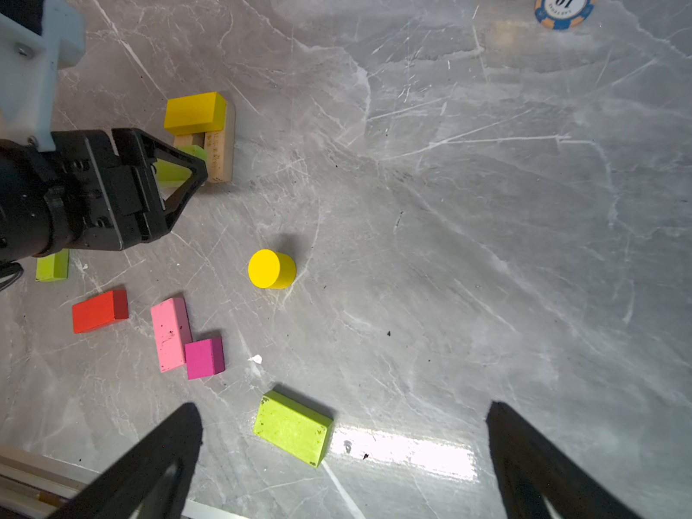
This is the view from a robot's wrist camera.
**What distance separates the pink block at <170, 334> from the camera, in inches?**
10.9 inches

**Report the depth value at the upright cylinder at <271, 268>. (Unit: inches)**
9.3 inches

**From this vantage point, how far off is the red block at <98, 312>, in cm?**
30.6 centimetres

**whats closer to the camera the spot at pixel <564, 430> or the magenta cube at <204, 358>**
the spot at pixel <564, 430>

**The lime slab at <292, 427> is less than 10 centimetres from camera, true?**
no

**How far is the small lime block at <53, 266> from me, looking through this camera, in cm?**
33.5 centimetres

